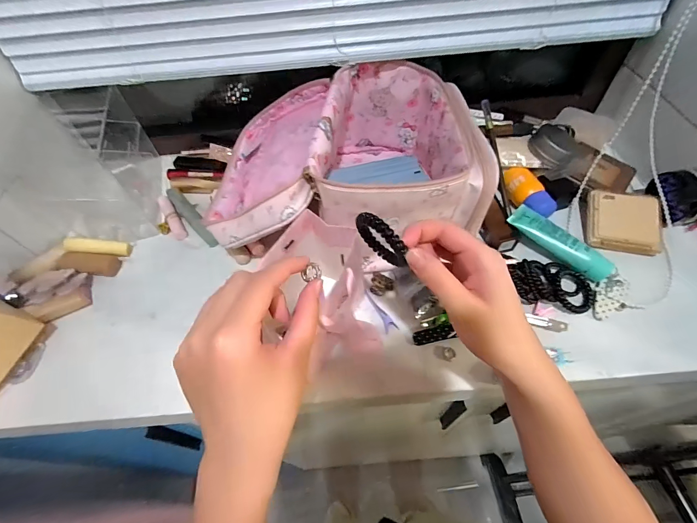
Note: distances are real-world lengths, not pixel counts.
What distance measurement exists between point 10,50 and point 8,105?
0.220 feet

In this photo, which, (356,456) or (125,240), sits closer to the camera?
(125,240)

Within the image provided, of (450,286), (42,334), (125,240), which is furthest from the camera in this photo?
(125,240)

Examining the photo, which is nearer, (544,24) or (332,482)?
(544,24)

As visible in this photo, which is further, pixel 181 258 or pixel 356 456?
pixel 356 456

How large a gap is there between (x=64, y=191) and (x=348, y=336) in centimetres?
46.2

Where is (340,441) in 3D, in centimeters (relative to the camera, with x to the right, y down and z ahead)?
(-3.1, 64.9, 120.9)

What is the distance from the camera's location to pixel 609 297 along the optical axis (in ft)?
1.19

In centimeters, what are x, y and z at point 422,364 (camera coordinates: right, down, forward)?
(7.7, 10.6, 34.6)

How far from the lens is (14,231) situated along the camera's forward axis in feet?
1.34

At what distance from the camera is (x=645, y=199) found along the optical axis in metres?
0.41

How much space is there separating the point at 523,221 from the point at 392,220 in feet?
0.57

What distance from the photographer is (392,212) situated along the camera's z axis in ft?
1.09

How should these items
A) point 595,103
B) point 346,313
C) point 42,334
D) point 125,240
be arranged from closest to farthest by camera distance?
point 346,313 < point 42,334 < point 125,240 < point 595,103

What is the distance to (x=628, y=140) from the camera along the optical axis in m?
0.47

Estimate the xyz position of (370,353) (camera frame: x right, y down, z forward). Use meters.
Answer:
(0.021, 0.090, 0.328)

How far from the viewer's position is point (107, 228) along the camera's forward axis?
0.47 metres

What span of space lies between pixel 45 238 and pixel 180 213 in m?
0.17

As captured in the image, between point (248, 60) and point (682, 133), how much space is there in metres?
0.57

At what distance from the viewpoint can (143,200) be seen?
1.606 feet

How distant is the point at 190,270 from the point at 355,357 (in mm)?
251

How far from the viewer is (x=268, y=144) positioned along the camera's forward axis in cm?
43.0

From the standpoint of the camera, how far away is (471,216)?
0.37 meters
